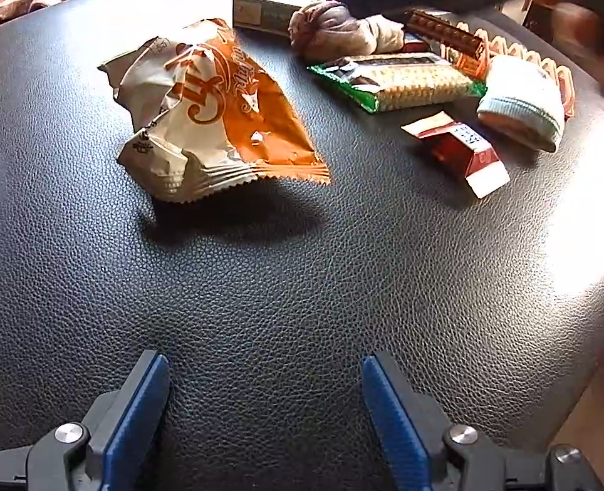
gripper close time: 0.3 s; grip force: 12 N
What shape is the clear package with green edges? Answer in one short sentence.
It is a flat, roughly rectangular shape.
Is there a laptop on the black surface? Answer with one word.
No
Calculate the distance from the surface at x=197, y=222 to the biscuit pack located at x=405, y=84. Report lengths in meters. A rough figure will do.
0.15
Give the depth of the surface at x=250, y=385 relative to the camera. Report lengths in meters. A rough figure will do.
0.13
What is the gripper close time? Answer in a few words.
0.3 s
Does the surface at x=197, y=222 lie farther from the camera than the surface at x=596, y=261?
No.
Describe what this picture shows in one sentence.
A gripper with two blue-padded fingers faces a black leather-textured surface holding a crumpled orange and white snack bag, a package with green edges, a small red and white box and other small items.
